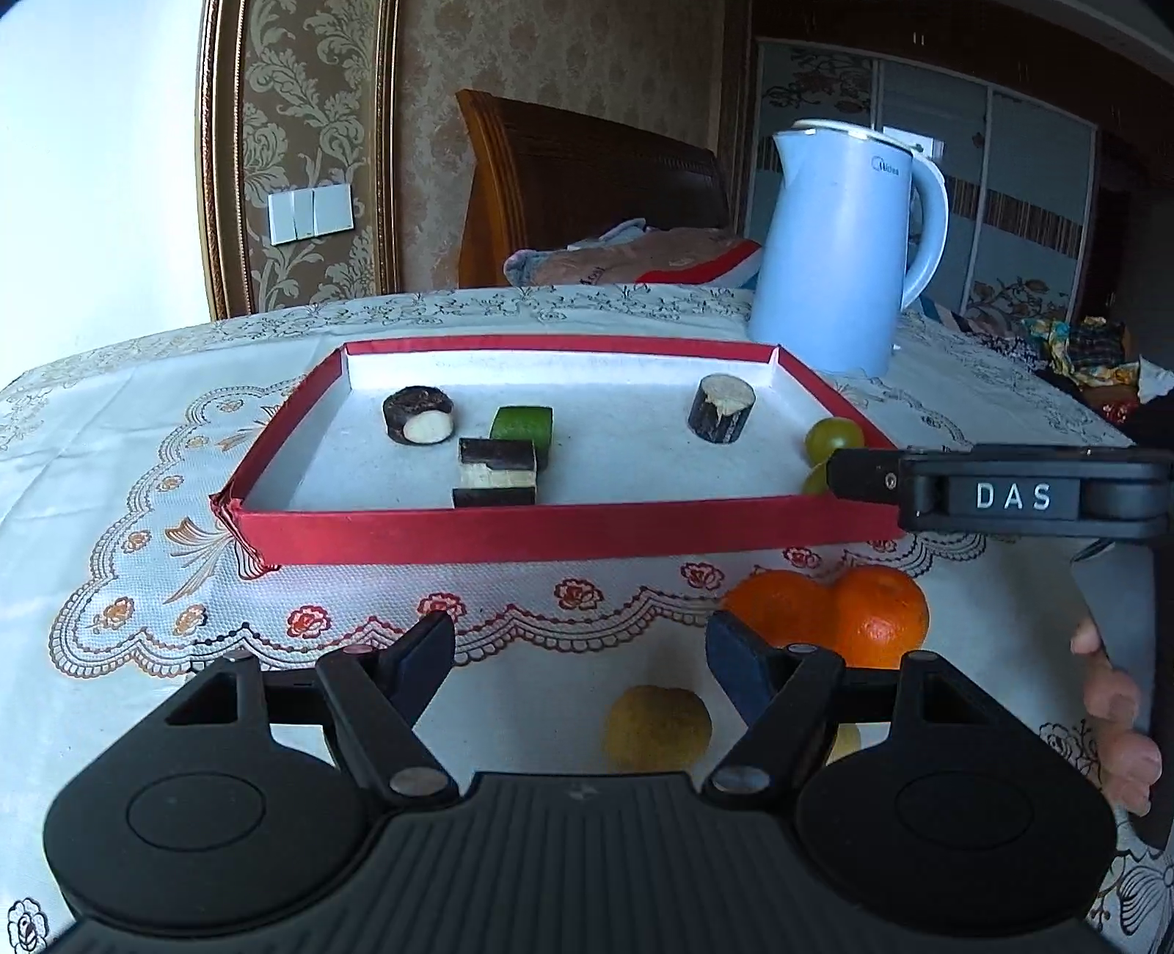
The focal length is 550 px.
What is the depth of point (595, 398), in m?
0.36
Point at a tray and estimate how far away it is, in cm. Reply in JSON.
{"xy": [323, 488], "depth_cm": 26.0}
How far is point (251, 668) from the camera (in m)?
0.08
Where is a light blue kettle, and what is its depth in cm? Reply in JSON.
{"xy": [833, 289], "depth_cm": 43.2}
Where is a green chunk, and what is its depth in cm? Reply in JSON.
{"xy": [515, 422], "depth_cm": 26.5}
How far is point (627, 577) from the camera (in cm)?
22.4
